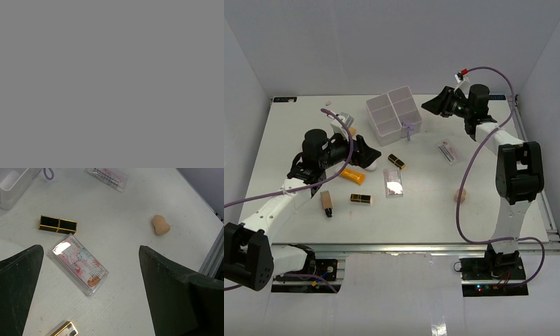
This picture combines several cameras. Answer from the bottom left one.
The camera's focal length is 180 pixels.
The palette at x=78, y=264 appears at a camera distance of 34.7 cm.
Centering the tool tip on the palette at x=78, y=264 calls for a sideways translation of 3.1 cm to the left.
